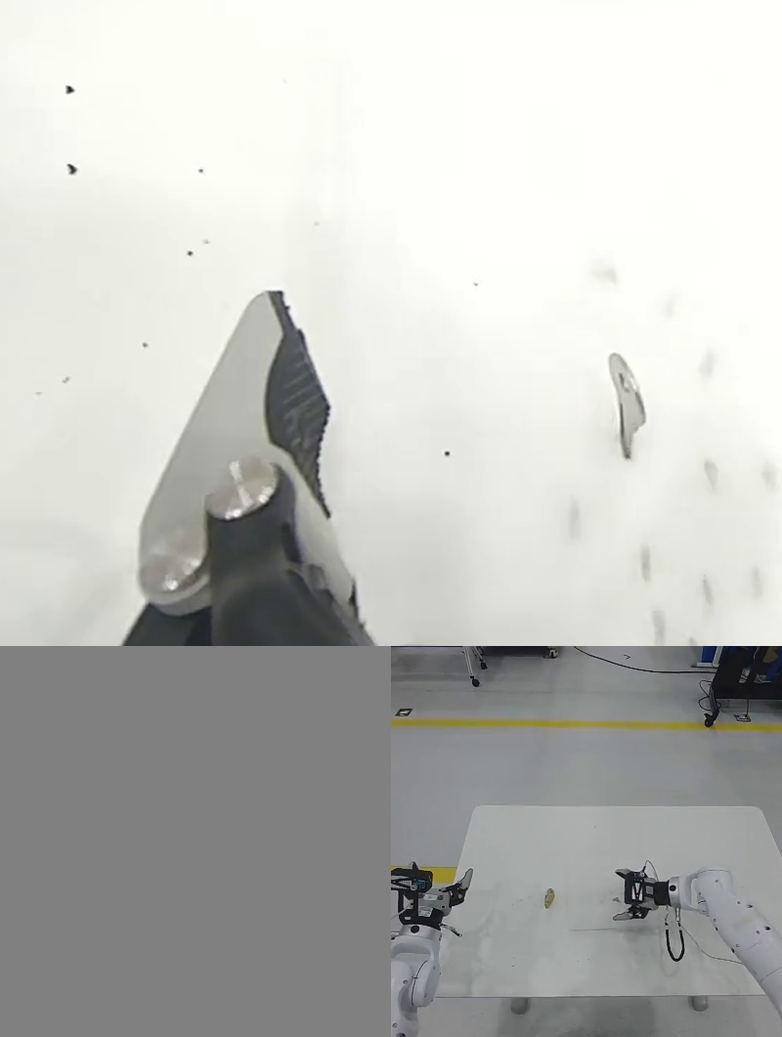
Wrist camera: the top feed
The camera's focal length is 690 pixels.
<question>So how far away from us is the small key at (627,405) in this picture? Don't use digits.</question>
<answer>eighteen centimetres</answer>
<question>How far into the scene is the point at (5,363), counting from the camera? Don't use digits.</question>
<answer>twenty centimetres</answer>
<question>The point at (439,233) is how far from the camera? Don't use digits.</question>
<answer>twenty centimetres</answer>
